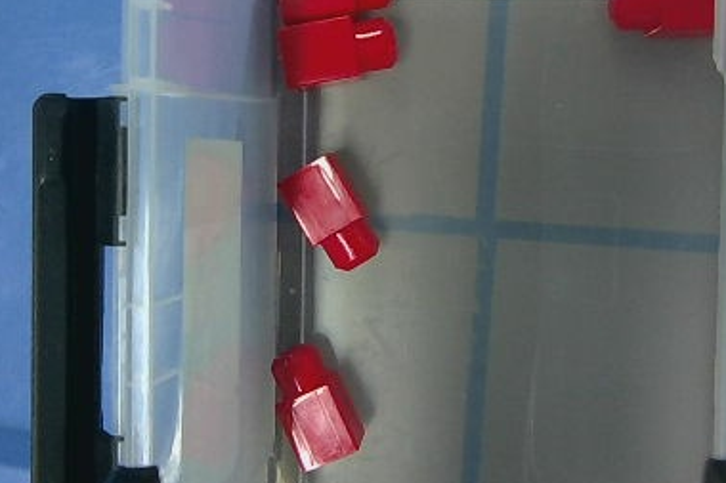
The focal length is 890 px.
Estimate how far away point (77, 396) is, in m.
0.310
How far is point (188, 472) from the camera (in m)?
0.337
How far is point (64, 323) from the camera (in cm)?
30.5
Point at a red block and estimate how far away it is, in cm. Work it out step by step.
Location: (318, 413)
Endpoints: (287, 352), (338, 459)
Size in pixels = √((338 − 287)² + (459 − 352)²) = 119 px
True size ≈ 5.8 cm
Distance = focal length × true size / size in pixels = 890 × 5.8 / 119 = 43.4 cm
